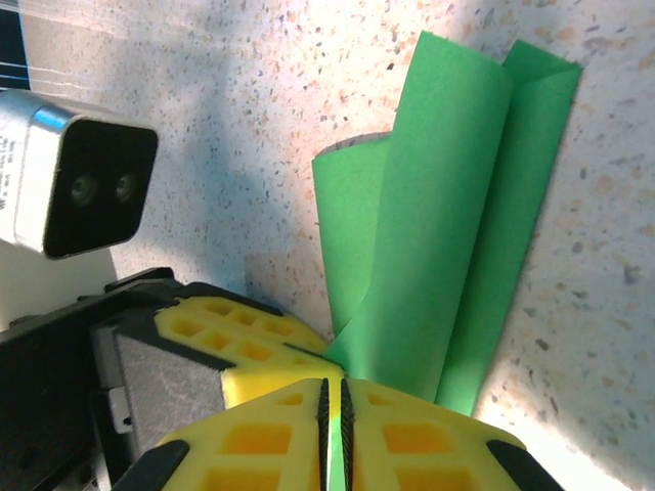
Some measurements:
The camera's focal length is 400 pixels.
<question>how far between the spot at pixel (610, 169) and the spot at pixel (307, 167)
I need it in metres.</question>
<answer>0.090</answer>
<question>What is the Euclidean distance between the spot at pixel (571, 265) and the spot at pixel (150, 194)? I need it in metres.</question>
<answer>0.244</answer>
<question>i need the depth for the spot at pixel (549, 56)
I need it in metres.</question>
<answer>0.079</answer>
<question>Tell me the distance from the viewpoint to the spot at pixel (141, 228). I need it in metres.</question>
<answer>0.280</answer>
